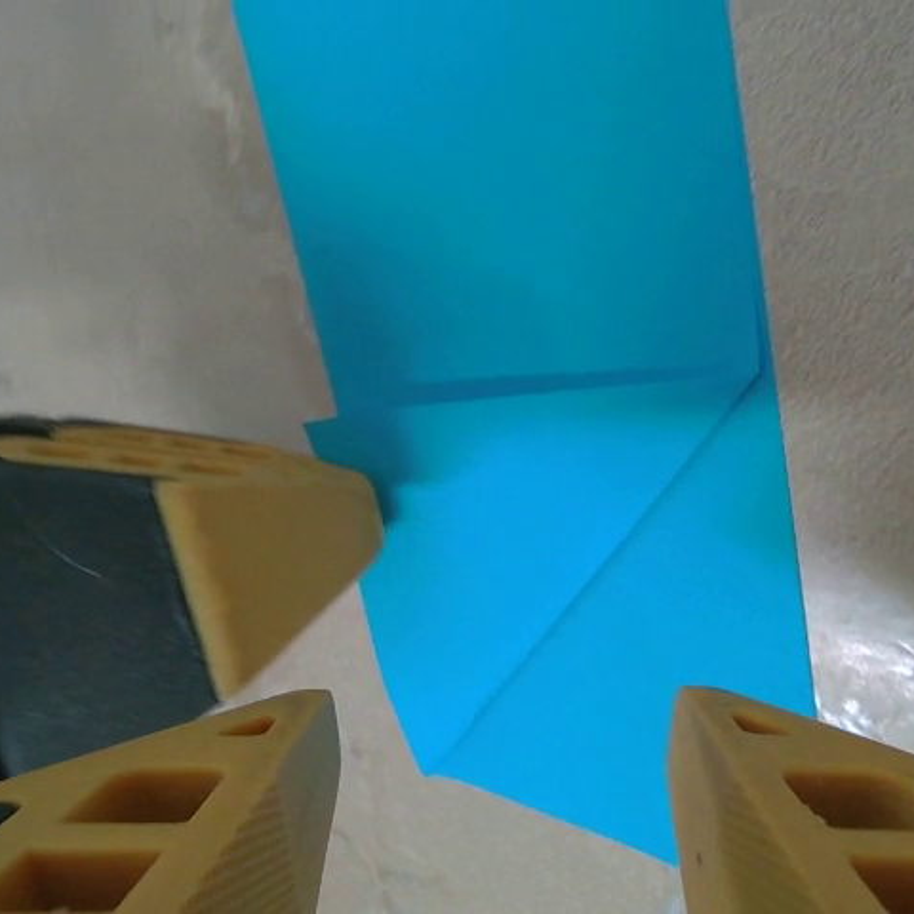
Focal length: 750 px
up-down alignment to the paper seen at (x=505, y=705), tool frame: 5 cm down
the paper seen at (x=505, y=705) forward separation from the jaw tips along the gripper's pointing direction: 5 cm
